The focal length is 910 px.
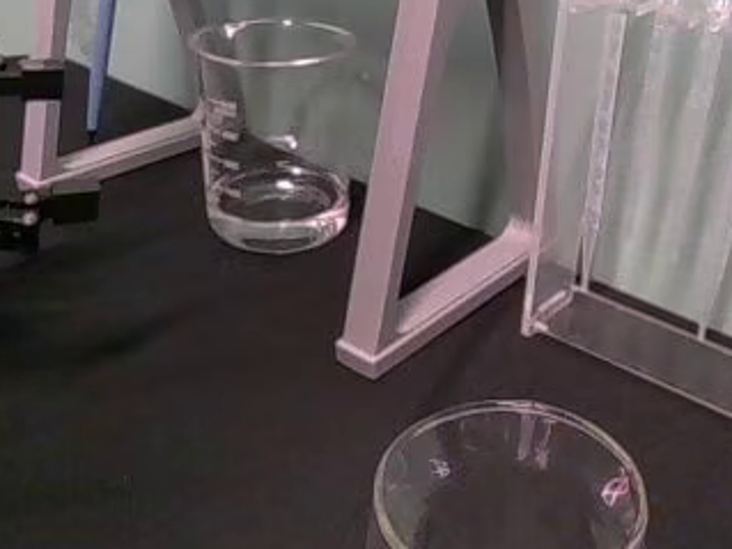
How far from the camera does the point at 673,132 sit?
43.5 cm

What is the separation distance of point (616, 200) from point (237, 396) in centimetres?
22.3

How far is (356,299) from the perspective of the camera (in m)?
0.436

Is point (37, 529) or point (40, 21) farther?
point (40, 21)

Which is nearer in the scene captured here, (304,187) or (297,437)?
(297,437)

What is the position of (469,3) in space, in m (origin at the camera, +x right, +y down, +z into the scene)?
(0.058, -0.151, 0.493)

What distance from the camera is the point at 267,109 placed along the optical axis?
0.495m

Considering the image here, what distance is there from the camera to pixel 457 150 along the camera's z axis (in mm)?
565

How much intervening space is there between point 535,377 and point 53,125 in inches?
13.47

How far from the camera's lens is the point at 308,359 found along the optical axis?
0.452m

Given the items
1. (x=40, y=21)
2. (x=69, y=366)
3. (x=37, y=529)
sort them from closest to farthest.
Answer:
(x=37, y=529)
(x=69, y=366)
(x=40, y=21)

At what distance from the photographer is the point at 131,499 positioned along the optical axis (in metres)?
0.373

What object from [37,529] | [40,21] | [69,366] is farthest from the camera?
[40,21]

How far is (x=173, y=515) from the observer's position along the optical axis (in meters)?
0.366

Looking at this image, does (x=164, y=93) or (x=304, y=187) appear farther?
(x=164, y=93)

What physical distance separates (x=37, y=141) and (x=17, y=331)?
15.9 centimetres

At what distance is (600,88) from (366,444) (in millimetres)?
197

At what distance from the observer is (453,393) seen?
1.408 feet

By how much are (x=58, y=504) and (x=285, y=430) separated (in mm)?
95

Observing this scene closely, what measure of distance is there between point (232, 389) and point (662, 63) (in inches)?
10.06

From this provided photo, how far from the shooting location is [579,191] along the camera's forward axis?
1.481 ft

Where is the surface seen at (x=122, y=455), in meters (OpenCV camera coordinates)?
(-0.101, 0.076, 0.395)

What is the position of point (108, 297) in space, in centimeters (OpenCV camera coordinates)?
(-13.6, 1.2, 49.9)
